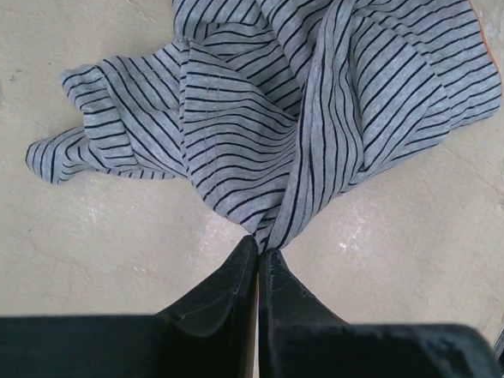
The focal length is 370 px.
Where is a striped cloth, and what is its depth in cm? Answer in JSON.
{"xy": [323, 72], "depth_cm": 15.7}
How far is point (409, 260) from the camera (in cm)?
25.1
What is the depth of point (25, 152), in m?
0.221
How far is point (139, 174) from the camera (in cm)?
21.2
